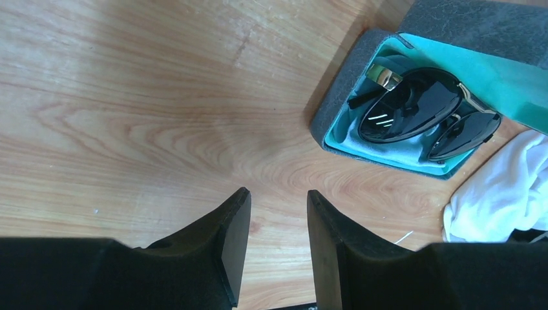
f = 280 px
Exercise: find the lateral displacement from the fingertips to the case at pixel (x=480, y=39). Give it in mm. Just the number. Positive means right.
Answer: 69
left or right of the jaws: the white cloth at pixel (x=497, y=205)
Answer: right
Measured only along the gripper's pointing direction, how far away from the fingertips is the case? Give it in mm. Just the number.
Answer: 11
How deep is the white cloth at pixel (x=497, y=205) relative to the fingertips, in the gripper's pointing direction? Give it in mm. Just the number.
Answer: 60
